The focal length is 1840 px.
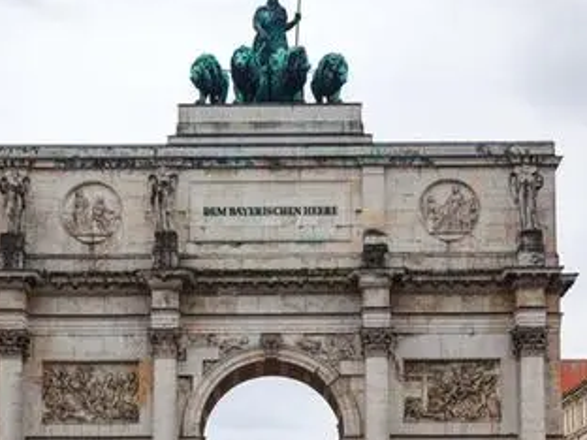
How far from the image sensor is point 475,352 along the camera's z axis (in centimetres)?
5359

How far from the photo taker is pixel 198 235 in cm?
5388

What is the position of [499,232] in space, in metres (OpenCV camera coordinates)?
(6.05, 0.36, 54.05)

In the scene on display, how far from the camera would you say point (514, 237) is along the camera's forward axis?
5386 cm

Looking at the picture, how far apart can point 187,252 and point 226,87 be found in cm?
595

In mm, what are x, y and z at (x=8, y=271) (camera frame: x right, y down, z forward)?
(-8208, 1488, 52823)

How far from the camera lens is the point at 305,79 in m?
57.0

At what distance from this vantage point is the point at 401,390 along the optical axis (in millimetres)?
53221

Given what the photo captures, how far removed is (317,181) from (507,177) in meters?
5.59

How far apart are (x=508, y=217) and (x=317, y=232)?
5.65 metres

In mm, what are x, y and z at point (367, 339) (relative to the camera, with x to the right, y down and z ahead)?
(2123, 3410, 52396)

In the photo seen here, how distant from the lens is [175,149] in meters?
54.4

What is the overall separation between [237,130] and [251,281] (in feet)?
16.3

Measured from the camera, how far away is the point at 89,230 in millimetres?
54137

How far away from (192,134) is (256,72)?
303cm

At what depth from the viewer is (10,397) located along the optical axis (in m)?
52.7

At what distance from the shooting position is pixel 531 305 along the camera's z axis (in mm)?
52846

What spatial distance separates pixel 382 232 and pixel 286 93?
5904 mm
